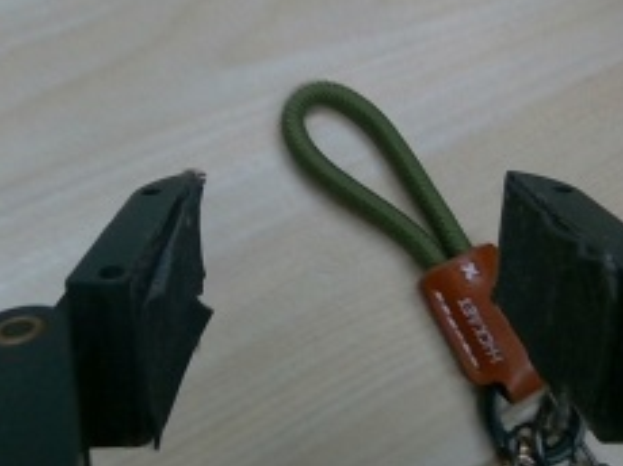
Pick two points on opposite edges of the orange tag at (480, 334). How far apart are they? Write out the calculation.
Real size: about 3.4 cm
Edges: (455, 258), (498, 386)
Size in pixels = sqrt((498 - 455)^2 + (386 - 258)^2) = 135 px
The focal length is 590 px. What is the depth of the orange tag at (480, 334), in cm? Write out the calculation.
Distance = focal length * real size / size in pixels = 590 * 3.4 / 135 = 14.9 cm
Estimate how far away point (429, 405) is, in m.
0.154
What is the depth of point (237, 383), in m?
0.149
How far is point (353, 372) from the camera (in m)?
0.154
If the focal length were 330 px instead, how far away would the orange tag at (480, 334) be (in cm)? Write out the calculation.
Distance = focal length * real size / size in pixels = 330 * 3.4 / 135 = 8.3 cm
